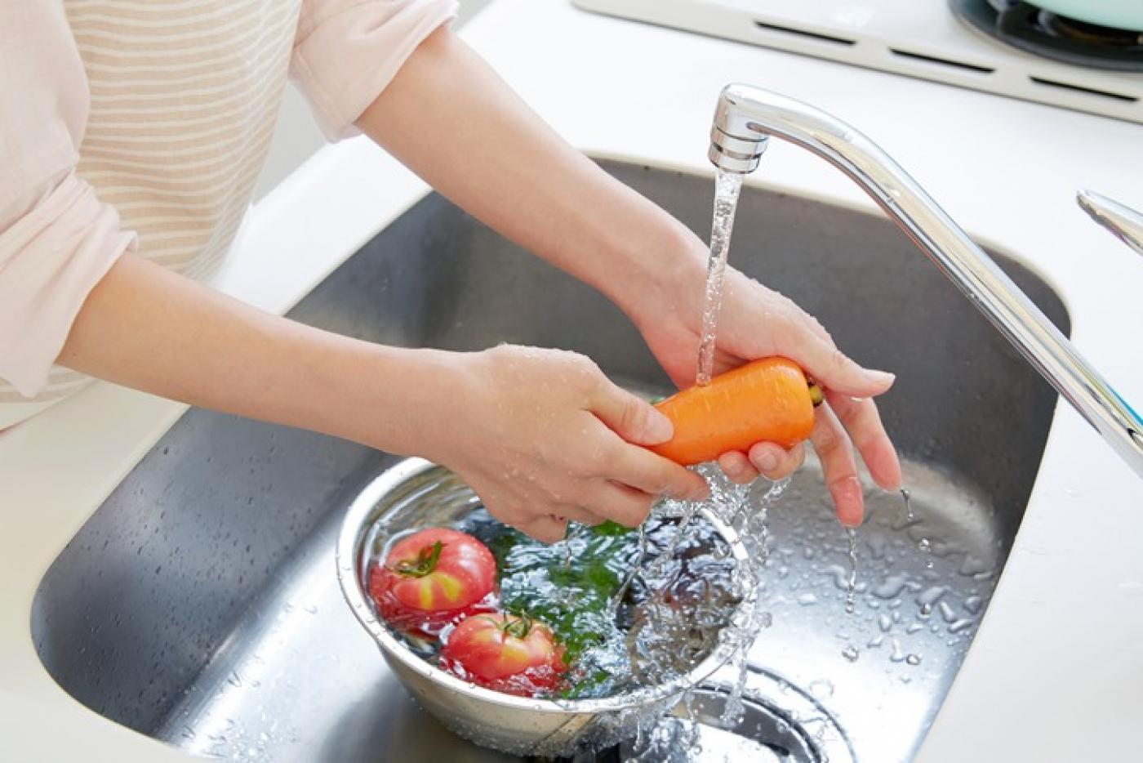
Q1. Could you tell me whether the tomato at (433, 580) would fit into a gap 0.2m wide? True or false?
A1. true

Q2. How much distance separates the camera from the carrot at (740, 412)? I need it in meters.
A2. about 1.376m

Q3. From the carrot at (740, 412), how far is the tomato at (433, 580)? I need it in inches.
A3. about 8.7in

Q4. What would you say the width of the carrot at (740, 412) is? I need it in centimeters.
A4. about 4.8cm

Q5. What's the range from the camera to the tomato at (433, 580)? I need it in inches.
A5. about 55.8in

